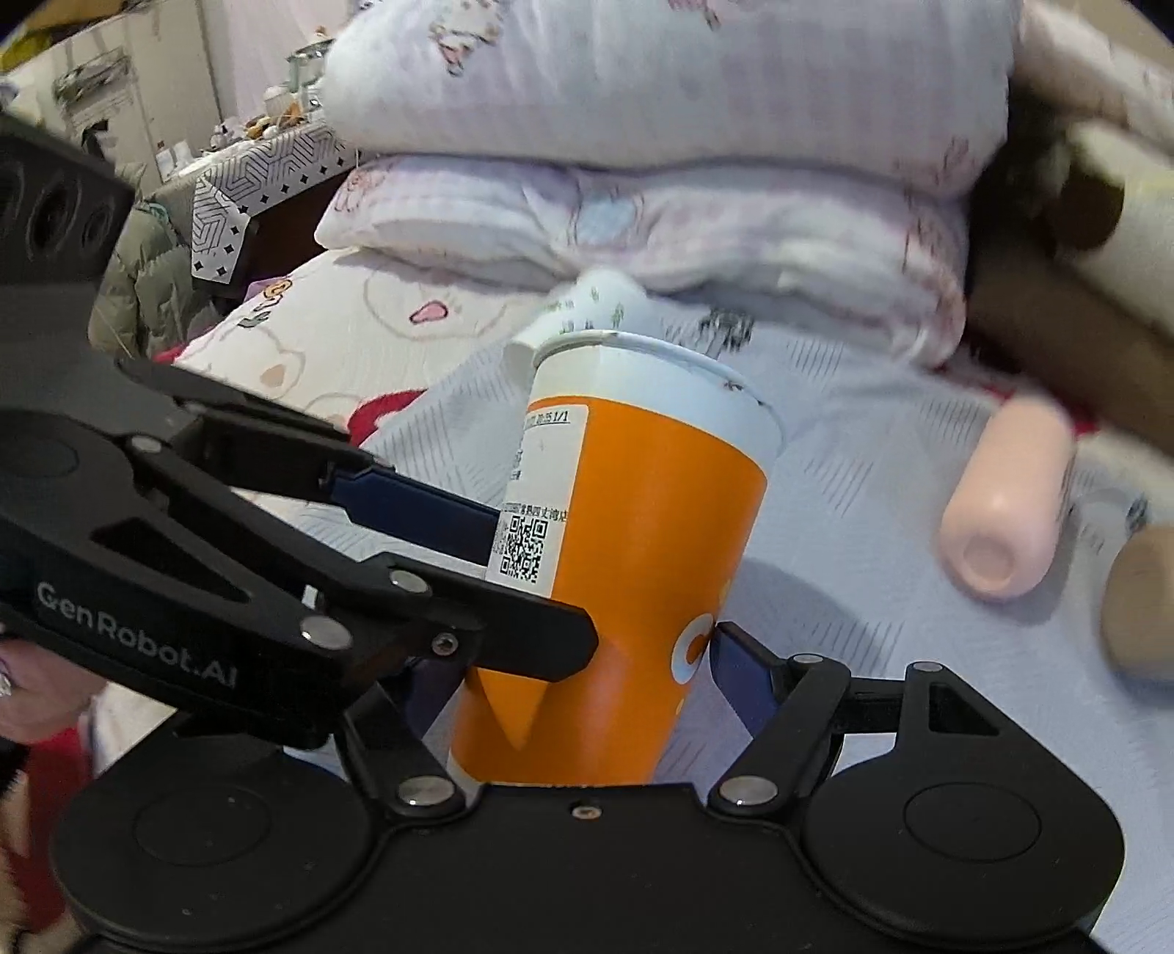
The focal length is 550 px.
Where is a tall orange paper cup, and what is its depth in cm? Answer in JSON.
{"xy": [637, 481], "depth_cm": 11.9}
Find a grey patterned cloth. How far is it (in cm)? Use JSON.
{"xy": [841, 574], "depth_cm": 23.1}
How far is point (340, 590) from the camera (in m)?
0.081
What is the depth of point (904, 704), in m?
0.071
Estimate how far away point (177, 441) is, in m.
0.093
